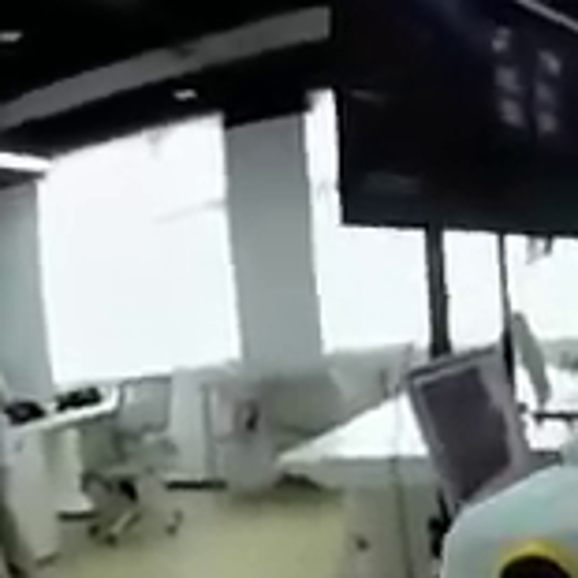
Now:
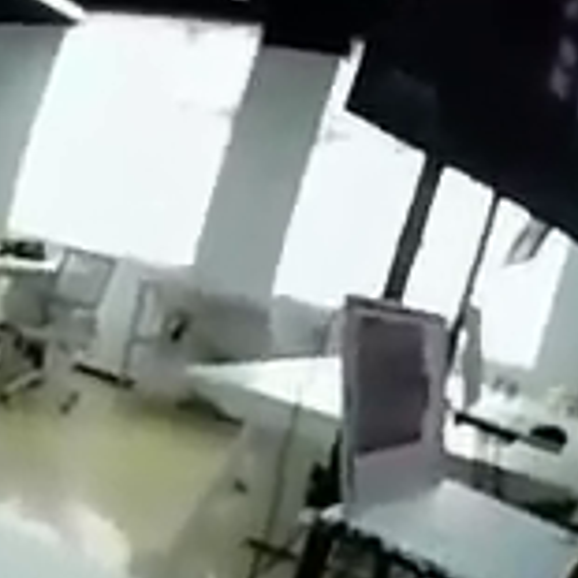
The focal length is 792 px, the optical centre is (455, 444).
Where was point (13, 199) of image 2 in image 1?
[49, 356]
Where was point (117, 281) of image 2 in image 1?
[178, 395]
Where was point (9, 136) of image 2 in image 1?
[22, 298]
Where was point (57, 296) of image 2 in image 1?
[126, 430]
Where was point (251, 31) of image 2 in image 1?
[211, 121]
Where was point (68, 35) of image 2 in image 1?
[40, 186]
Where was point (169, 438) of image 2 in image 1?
[281, 519]
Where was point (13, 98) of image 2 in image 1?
[12, 263]
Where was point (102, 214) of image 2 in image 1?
[137, 339]
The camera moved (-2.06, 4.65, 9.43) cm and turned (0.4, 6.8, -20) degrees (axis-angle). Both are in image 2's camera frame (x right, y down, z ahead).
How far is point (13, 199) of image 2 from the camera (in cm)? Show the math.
Same point in image 1: (49, 356)
Lens distortion: too large to triangulate
Depth ≈ 499.8 cm
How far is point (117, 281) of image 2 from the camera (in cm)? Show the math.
Same point in image 1: (178, 395)
Lens distortion: too large to triangulate
Depth ≈ 499.5 cm
